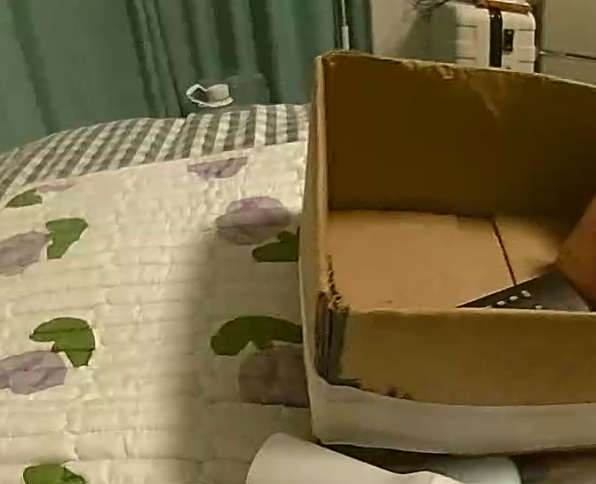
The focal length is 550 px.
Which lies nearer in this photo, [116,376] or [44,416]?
[44,416]

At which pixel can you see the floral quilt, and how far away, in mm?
(129, 321), 291 mm

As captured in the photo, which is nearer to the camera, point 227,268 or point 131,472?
point 131,472

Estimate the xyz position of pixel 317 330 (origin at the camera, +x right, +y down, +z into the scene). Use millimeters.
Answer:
(6, 27, 168)

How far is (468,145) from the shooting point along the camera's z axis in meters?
0.319

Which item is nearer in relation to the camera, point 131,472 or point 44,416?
point 131,472

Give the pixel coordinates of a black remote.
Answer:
(528, 297)

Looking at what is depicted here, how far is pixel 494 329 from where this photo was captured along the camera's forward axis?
155mm

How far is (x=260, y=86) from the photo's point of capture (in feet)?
6.626

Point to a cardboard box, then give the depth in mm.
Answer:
(537, 366), 167 mm

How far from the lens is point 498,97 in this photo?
0.299m

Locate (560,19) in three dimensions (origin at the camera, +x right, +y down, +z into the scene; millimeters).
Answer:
(795, -727, 1462)

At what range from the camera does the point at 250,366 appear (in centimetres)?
26.5

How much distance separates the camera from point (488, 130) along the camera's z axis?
0.314 metres

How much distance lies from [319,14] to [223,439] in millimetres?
2018

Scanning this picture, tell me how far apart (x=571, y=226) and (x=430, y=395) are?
233 mm

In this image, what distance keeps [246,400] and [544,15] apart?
1644 mm

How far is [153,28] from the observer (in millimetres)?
1991

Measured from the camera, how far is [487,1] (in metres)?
1.488

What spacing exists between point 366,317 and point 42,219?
294 mm
